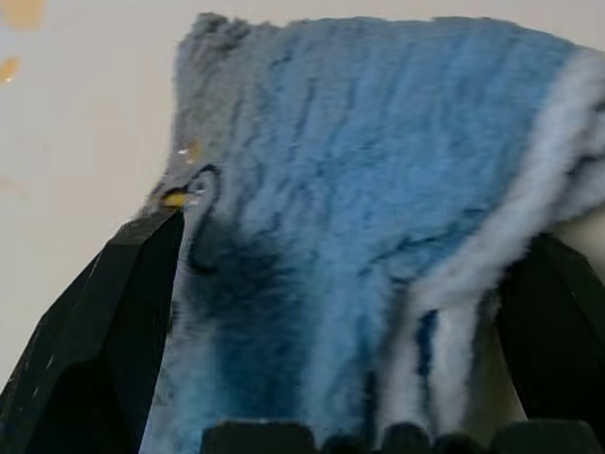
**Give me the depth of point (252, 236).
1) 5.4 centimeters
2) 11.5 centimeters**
2

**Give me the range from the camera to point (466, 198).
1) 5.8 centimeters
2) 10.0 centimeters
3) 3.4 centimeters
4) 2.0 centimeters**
2

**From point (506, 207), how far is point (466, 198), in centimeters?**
0.7 centimeters

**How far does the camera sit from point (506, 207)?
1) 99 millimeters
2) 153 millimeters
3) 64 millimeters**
1

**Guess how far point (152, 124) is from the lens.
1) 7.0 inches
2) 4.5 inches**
1

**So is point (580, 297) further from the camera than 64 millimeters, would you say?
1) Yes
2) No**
1

